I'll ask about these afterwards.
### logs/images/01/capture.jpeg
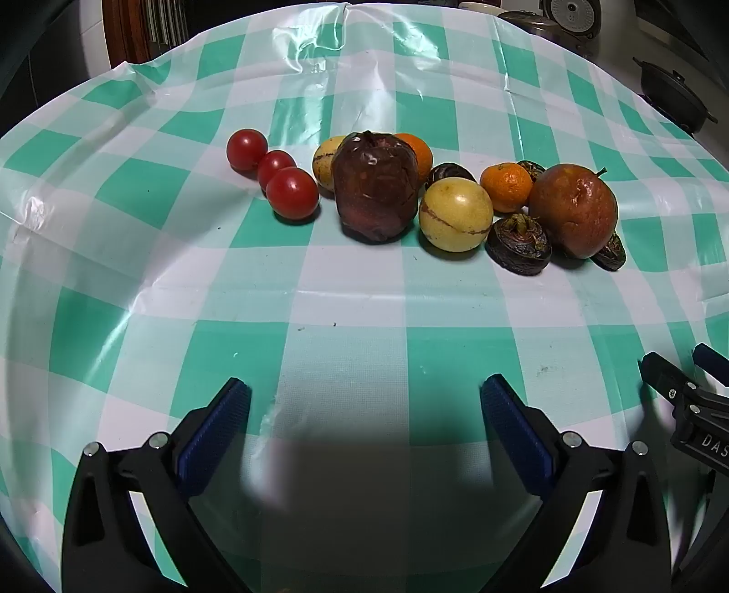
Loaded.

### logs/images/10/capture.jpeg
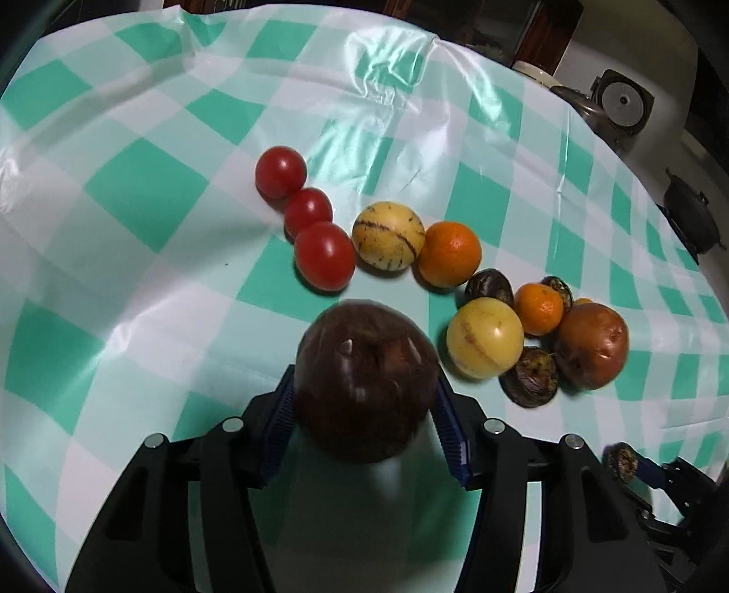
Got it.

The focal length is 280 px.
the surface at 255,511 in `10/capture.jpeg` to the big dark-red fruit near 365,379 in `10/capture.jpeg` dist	7.7 centimetres
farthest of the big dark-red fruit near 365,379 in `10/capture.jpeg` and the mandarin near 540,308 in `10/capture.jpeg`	the mandarin
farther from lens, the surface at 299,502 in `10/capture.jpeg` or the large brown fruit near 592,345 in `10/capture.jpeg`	the large brown fruit near 592,345 in `10/capture.jpeg`
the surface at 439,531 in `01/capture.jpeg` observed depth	7.9 centimetres
